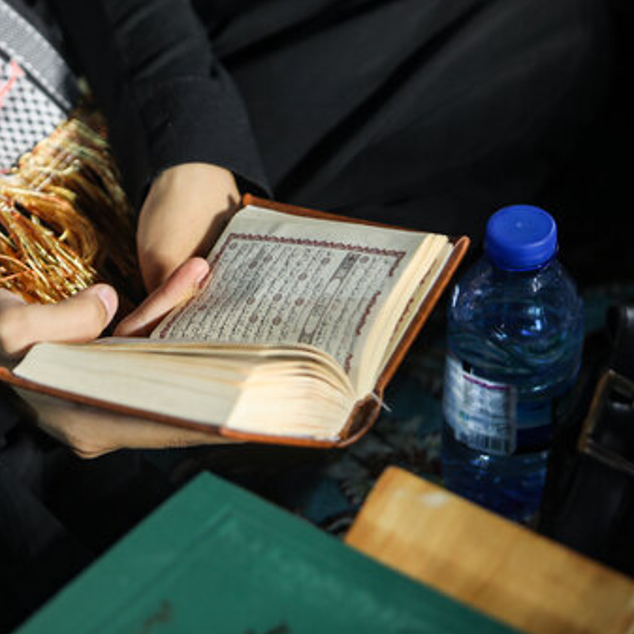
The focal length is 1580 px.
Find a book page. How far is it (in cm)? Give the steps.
Pixel: (294, 283)
Opposite edges: (155, 330), (412, 258)
Size in pixels = √((412 − 155)² + (330 − 258)²) = 267 px
Real size ≈ 12.7 cm
Distance from the camera = focal length × real size / size in pixels = 1580 × 12.7 / 267 = 75.2 cm
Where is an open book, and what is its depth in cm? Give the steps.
Pixel: (268, 333)
Opposite edges: (4, 379), (456, 266)
Size in pixels = √((456 − 4)² + (379 − 266)²) = 466 px
Real size ≈ 20.9 cm
Distance from the camera = focal length × real size / size in pixels = 1580 × 20.9 / 466 = 70.9 cm
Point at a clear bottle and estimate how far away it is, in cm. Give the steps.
Pixel: (510, 364)
Opposite edges: (491, 507), (525, 206)
Size in pixels = √((525 − 491)² + (507 − 206)²) = 303 px
Real size ≈ 15.6 cm
Distance from the camera = focal length × real size / size in pixels = 1580 × 15.6 / 303 = 81.3 cm
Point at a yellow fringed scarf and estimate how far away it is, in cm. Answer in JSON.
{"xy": [32, 222], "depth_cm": 86.8}
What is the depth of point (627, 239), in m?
1.071
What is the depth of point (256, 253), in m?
0.782
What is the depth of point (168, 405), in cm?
67.1
